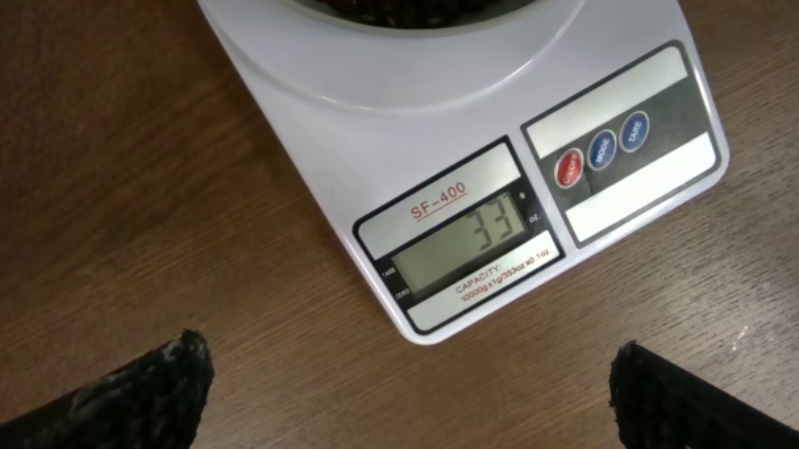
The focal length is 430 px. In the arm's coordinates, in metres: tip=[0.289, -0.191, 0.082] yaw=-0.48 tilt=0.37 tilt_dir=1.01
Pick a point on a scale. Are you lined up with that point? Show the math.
Scale: at (495, 138)
Where the gripper would land: (410, 283)
Offset right in the image: about 0.030 m
Offset up in the image: about 0.056 m
Image right, in the arm's axes = (cos(yaw), sin(yaw)) = (cos(-0.48), sin(-0.48)) = (0.887, -0.462)
Image up, in the arm's axes = (-sin(yaw), cos(yaw)) = (0.462, 0.887)
Move = offset right * image right + offset up * image up = 0.030 * (0.887, -0.462) + 0.056 * (0.462, 0.887) = (0.052, 0.036) m
Target = tip + move = (0.289, -0.191) + (0.052, 0.036) = (0.341, -0.155) m
Length of the move = sqrt(0.052^2 + 0.036^2) = 0.063 m
Lined up (within 0.02 m)? 0.063 >= 0.02, so no
